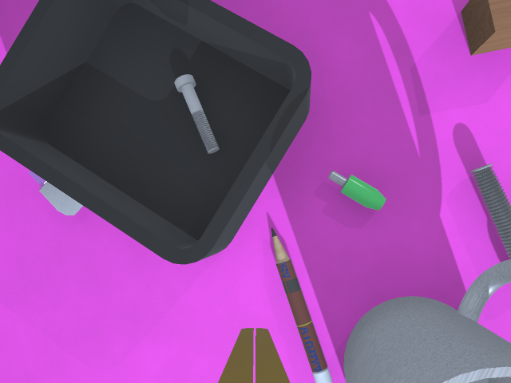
Should the hand be moved left or right to match up with the bolt located at column 495, row 203? -> Right, I think.
Please say distance from gripper finger tip until the plug located at column 358, row 191. -> About 11.6 cm from the plug located at column 358, row 191.
Looking down the gripper's axis, how far ahead of the tips is the pen located at column 301, row 313? -> Still 7.6 cm.
On which side, left or right, of the fingers is the plug located at column 57, row 197? -> From what I can see, left.
Along the approach direction, how far must the gripper still advance to reach the plug located at column 57, row 197? -> 11.7 cm from the fingertips.
Camera view: the pen located at column 301, row 313 left or right of the gripper? -> I'm going with right.
Would a move to the left bring the gripper in line with the bolt located at column 196, row 111? Yes or no? -> Yes.
tcp to the spot at column 179, row 168 along the approach axis, how far -> I'd say 12.4 cm.
